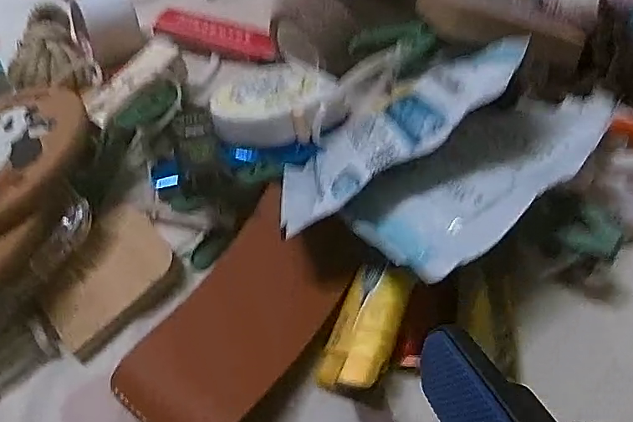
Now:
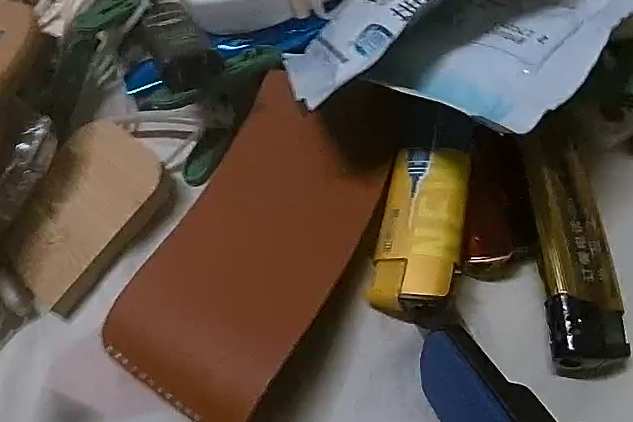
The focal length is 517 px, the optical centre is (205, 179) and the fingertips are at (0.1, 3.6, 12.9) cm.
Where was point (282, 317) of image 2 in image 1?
[247, 384]
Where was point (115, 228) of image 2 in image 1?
[132, 297]
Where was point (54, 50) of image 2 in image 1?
[96, 136]
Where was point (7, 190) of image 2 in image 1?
[48, 257]
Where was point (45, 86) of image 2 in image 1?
[86, 168]
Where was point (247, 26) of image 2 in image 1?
[257, 141]
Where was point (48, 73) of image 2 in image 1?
[90, 157]
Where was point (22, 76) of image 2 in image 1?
[69, 165]
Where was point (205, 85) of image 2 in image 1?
[215, 194]
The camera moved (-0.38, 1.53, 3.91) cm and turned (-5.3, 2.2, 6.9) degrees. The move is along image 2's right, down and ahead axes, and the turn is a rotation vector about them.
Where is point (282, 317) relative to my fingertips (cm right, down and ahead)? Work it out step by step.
In image 1: (247, 384)
Lens distortion: too large to triangulate
Estimated depth ≈ 10.8 cm
Right of the camera = (x − centre x) × depth ÷ focal length = (282 − 205) × 10.8 ÷ 517 = 1.6 cm
Down from the camera = (y − centre y) × depth ÷ focal length = (317 − 179) × 10.8 ÷ 517 = 2.9 cm
Offset = (right, down, depth) − fingertips = (1.6, 2.9, 10.8) − (0.1, 3.6, 12.9) = (1.5, -0.7, -2.1) cm
If I closed now, would that point be between the fingertips? maybe
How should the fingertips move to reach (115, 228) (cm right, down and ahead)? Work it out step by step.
In image 1: (132, 297)
Lens distortion: too large to triangulate
Estimated depth ≈ 14.3 cm
Right of the camera = (x − centre x) × depth ÷ focal length = (115 − 205) × 14.3 ÷ 517 = -2.5 cm
Down from the camera = (y − centre y) × depth ÷ focal length = (228 − 179) × 14.3 ÷ 517 = 1.4 cm
Offset = (right, down, depth) − fingertips = (-2.5, 1.4, 14.3) − (0.1, 3.6, 12.9) = (-2.6, -2.2, 1.4) cm
If I closed now, would that point be between the fingertips? no
